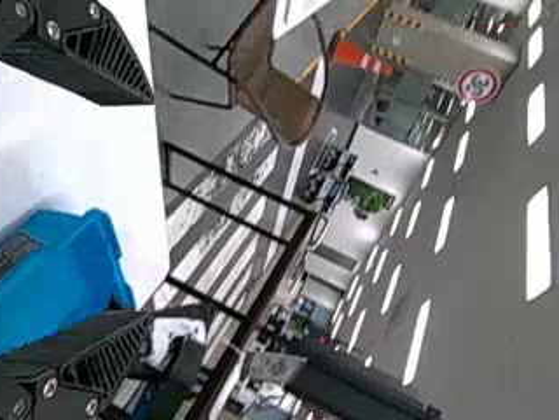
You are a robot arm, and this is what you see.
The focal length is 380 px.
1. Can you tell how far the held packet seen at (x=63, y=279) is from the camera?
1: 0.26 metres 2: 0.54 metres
2
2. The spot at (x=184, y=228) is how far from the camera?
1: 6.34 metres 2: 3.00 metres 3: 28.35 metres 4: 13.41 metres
2
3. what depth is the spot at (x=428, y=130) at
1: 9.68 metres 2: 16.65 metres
1
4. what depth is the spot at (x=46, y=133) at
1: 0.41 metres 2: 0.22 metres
1
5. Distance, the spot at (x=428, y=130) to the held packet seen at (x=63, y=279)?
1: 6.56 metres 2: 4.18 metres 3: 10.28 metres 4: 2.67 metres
3
